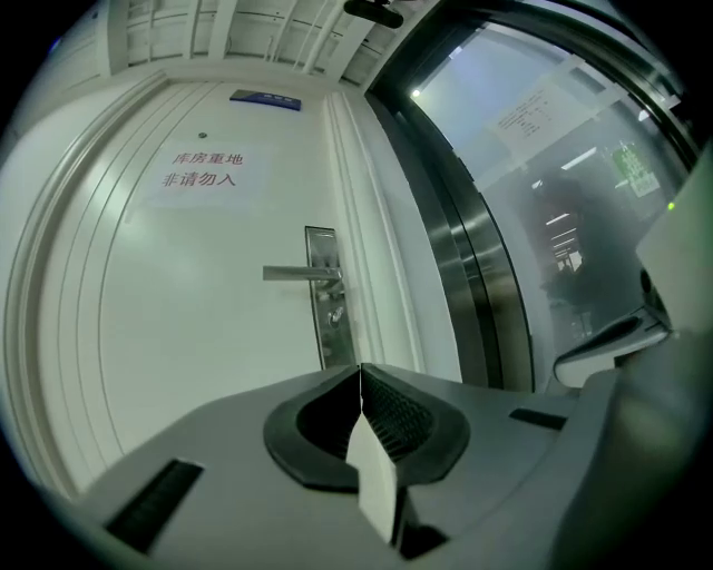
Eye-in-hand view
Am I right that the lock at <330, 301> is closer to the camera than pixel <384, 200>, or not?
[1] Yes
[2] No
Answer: [1] Yes
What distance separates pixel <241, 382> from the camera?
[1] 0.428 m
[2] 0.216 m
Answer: [2] 0.216 m
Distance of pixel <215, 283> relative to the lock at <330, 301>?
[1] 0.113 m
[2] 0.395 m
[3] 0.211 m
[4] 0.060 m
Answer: [3] 0.211 m
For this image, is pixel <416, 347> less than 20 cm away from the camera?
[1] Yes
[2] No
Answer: [2] No
